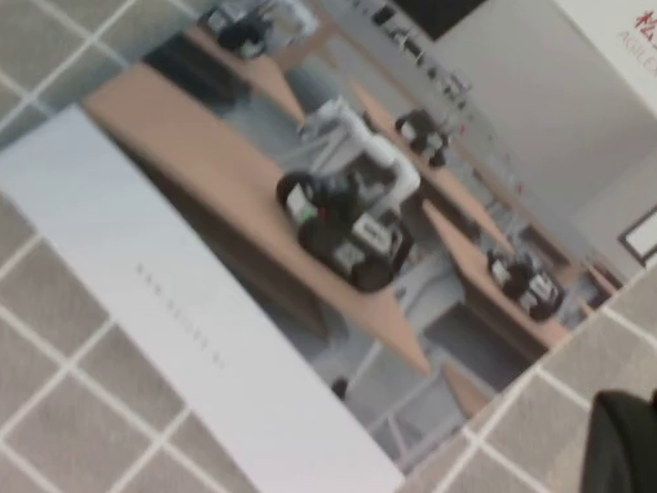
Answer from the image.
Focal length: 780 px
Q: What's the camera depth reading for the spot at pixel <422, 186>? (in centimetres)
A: Approx. 32.7 centimeters
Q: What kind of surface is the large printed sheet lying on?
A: A grey tiled surface
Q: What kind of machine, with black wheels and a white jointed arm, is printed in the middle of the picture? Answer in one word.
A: Robot
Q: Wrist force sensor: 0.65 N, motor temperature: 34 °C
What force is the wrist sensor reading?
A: 0.65 N
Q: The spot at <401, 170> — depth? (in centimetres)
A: Approx. 32.7 centimeters
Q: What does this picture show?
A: A printed sheet showing wheeled robots with arms on tan ramps lies on a grey tiled surface, with a dark object at the lower right edge.
